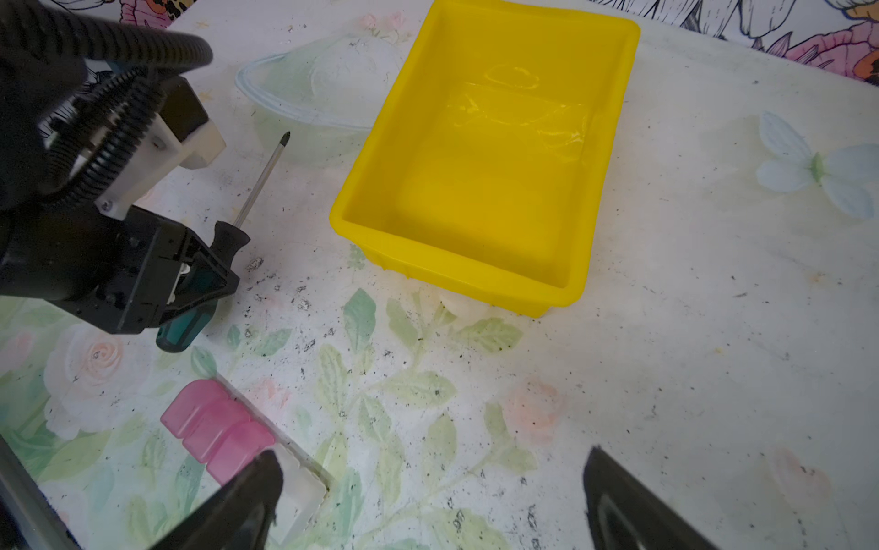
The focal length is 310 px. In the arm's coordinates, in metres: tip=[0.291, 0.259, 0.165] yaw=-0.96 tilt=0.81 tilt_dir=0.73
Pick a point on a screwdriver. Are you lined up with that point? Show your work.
Screwdriver: at (228, 241)
Spot straight below the gripper: (453, 426)
Offset right in the picture ≈ -0.188 m
Offset up in the picture ≈ 0.141 m
Picture right, in the arm's axes = (cos(yaw), sin(yaw)) = (cos(-0.96), sin(-0.96)) = (0.574, -0.819)
Picture up, in the arm's axes = (-sin(yaw), cos(yaw)) = (0.819, 0.574)
Move = offset right × picture right + offset up × picture up = -0.188 × (0.574, -0.819) + 0.141 × (0.819, 0.574) = (0.008, 0.235) m
Goal = tip + move = (0.291, 0.259) + (0.008, 0.235) = (0.299, 0.494) m
Length of the move = √(0.008² + 0.235²) = 0.235 m
Lined up (within 0.02 m)? 0.235 ≥ 0.02, so no
